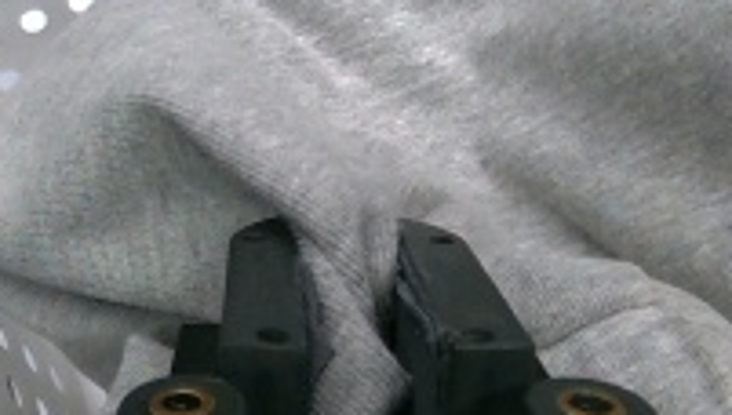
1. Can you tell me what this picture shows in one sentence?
A black two-fingered gripper is pinching a fold of soft grey cloth, with a pale surface full of holes partly visible at the left.
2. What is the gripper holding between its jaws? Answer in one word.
Fabric
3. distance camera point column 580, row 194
151 mm or so.
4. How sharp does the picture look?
The picture is rather soft and blurry, with little fine detail.
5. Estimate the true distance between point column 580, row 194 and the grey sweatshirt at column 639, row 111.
Somewhere around 19 mm.
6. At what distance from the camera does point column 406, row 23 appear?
Point column 406, row 23 sits about 158 mm away.
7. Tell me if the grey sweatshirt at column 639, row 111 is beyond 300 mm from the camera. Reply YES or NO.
NO
